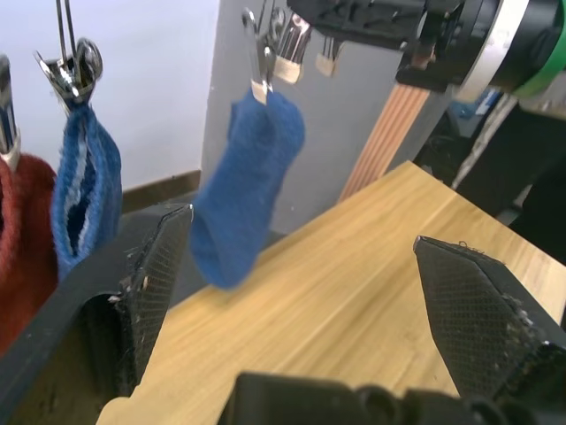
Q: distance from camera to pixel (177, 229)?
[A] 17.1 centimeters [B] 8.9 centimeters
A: [B] 8.9 centimeters
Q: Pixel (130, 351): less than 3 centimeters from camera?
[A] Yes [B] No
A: [B] No
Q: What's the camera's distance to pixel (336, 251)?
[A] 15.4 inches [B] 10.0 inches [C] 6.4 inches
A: [A] 15.4 inches
